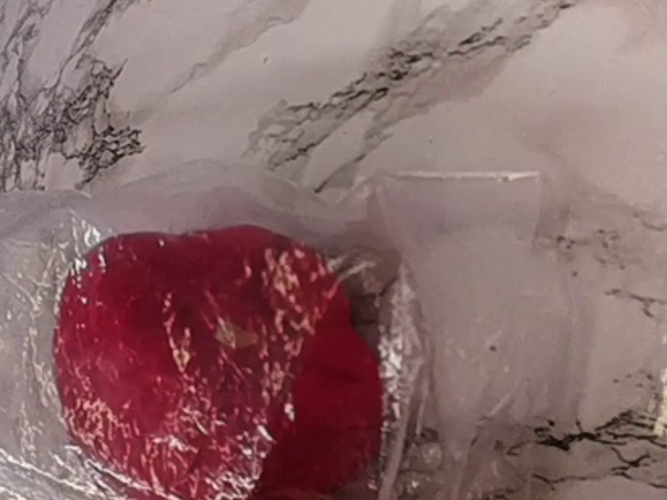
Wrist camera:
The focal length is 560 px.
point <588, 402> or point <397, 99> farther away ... Point <397, 99>
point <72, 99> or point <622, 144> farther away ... Point <72, 99>
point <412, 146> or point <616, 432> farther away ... Point <412, 146>
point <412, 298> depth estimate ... 0.127 m
